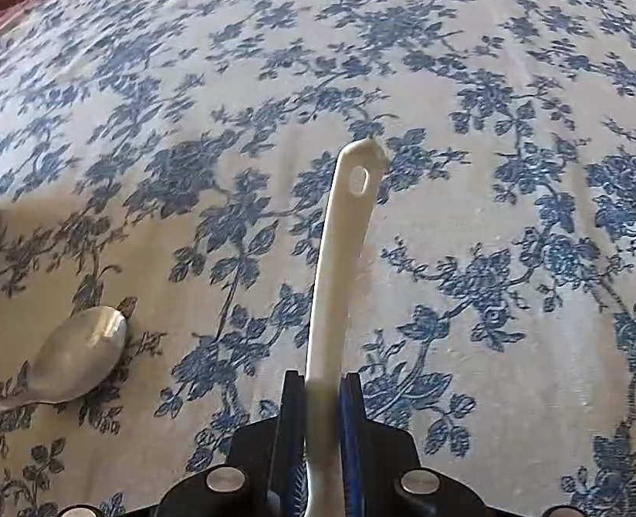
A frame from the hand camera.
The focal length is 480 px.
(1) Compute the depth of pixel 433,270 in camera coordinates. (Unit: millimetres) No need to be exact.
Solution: 181 mm
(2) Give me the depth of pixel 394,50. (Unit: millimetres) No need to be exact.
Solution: 291 mm
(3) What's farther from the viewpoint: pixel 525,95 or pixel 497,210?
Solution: pixel 525,95
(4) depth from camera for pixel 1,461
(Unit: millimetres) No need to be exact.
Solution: 153 mm
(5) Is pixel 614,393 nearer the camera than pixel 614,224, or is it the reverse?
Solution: pixel 614,393
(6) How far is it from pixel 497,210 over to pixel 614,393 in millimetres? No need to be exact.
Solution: 93 mm
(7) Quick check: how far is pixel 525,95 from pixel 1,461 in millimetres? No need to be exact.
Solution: 323 mm
